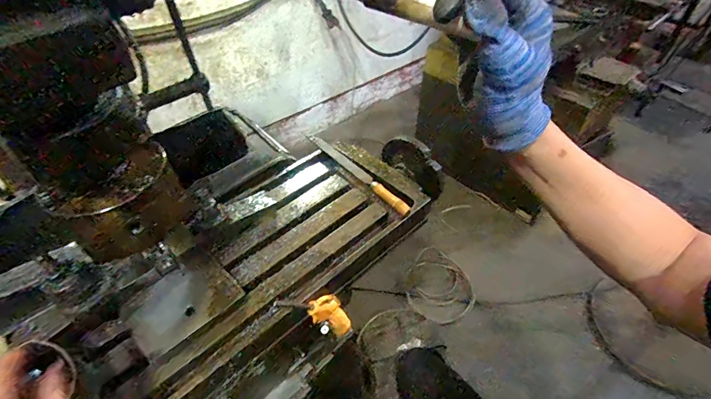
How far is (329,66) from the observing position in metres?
2.054

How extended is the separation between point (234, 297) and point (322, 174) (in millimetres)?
284

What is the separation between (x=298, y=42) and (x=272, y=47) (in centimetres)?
14.0

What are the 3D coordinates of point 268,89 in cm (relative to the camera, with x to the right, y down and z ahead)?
(-44.3, -55.8, 191.1)

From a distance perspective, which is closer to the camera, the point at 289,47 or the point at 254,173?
the point at 254,173

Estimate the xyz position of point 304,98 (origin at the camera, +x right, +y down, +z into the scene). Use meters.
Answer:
(-0.281, -0.560, 2.074)

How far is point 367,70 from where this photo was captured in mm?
2435

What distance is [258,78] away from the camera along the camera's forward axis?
1848 mm

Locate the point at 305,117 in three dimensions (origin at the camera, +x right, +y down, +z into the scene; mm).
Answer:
(-292, -478, 2181)

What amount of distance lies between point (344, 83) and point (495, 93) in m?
2.059

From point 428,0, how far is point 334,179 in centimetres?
43.4

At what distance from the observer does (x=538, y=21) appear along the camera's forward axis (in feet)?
0.835

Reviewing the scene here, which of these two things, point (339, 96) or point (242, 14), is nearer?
point (242, 14)

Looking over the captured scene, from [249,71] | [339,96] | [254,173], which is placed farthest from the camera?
[339,96]

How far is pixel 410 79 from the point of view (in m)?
2.681

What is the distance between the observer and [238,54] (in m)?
1.719

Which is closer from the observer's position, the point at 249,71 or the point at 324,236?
the point at 324,236

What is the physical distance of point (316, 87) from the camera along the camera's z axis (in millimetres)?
2056

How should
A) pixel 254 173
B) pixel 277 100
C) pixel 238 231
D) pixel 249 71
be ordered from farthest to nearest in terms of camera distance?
pixel 277 100, pixel 249 71, pixel 254 173, pixel 238 231

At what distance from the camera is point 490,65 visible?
0.247 metres

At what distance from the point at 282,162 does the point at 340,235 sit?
207 millimetres

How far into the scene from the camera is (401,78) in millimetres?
2658

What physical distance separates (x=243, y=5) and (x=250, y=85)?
360 mm
